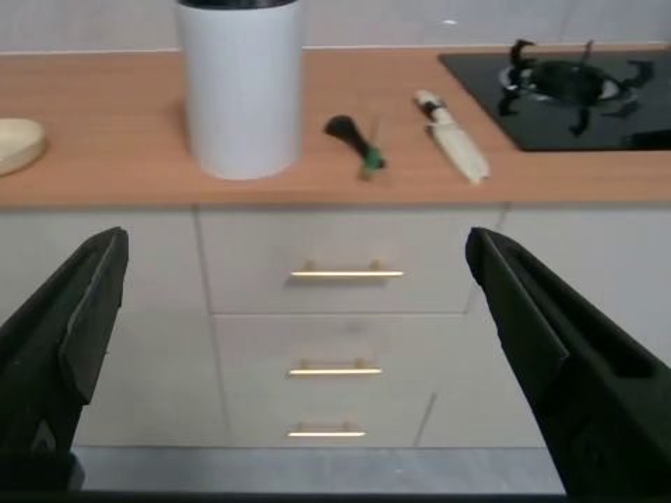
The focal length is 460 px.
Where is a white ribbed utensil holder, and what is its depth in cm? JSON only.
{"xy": [241, 83], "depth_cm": 46.4}
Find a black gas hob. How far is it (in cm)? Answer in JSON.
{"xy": [583, 91], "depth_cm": 69.9}
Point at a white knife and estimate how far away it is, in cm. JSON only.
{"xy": [450, 133], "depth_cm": 60.2}
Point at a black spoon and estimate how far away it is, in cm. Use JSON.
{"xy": [345, 130], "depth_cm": 60.2}
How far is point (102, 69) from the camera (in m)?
0.888
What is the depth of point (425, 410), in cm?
85.6
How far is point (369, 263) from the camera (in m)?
0.607
